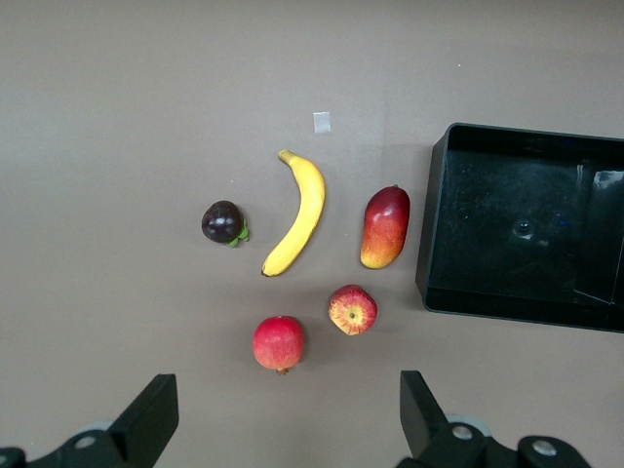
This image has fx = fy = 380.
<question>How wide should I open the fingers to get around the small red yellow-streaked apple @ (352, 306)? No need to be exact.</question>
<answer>Around 3 inches across.</answer>
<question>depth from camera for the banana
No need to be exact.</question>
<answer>I'd say 21 inches.</answer>
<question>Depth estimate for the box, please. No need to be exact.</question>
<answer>Maybe 22 inches.</answer>
